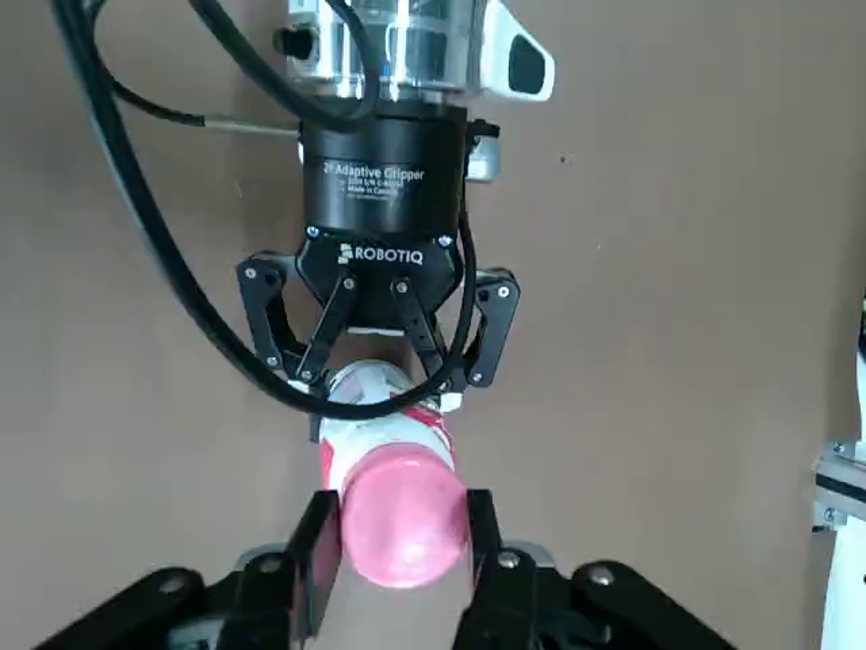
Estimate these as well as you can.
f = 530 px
Q: I need the distance between the fingertips and the round pink cap at (405,507). (Unit: mm)
A: 4 millimetres
